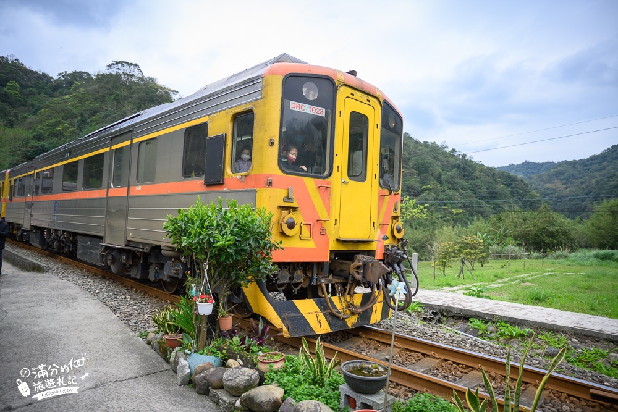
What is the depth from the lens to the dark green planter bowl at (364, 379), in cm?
309.0
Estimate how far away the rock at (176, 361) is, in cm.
413.7
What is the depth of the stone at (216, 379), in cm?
361.5
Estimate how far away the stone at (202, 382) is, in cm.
364.3
